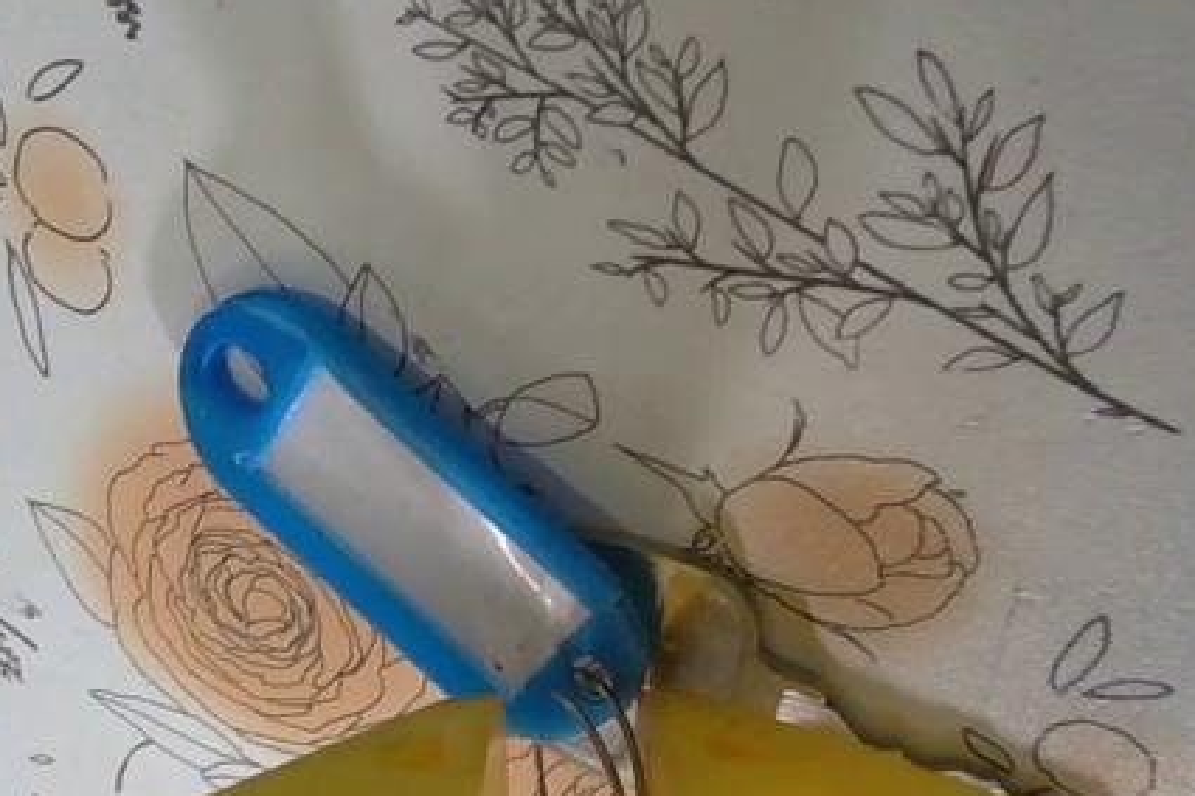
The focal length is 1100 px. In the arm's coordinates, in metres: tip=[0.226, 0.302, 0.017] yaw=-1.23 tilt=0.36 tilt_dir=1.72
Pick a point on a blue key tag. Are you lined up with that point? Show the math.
Blue key tag: pixel (378, 496)
Spot straight below the gripper: (581, 728)
Error right in the image ≈ -0.019 m
Error up in the image ≈ 0.019 m
Image right, in the arm's axes = (cos(yaw), sin(yaw)) = (cos(-1.23), sin(-1.23)) = (0.334, -0.942)
Image up, in the arm's axes = (-sin(yaw), cos(yaw)) = (0.942, 0.334)
Move = error right · image right + error up · image up = -0.019 · (0.334, -0.942) + 0.019 · (0.942, 0.334) = (0.012, 0.024) m
Target = tip + move = (0.226, 0.302) + (0.012, 0.024) = (0.238, 0.326) m
Distance to move = √(0.012² + 0.024²) = 0.027 m
Lined up (within 0.02 m)? 0.027 ≥ 0.02, so no
